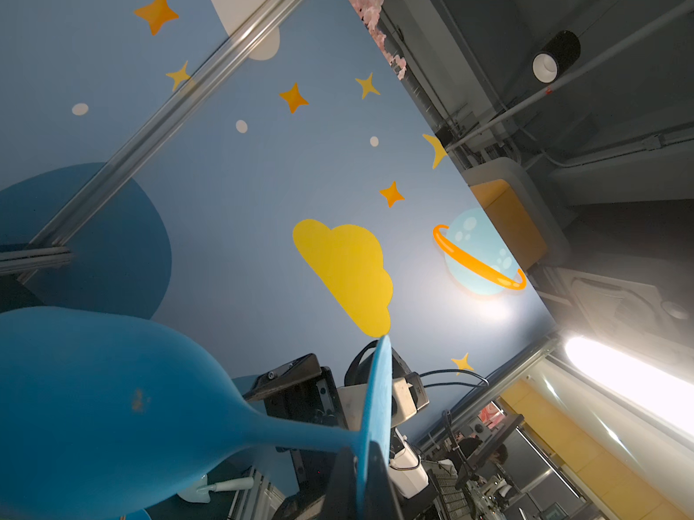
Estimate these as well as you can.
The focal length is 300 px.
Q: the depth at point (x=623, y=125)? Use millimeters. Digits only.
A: 2452
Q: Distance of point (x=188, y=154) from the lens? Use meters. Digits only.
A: 0.701
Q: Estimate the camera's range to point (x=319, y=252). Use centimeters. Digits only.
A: 76.6
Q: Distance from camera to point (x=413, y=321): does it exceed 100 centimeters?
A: no
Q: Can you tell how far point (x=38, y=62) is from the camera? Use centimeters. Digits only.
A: 40.7
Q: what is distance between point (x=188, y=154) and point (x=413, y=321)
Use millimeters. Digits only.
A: 678
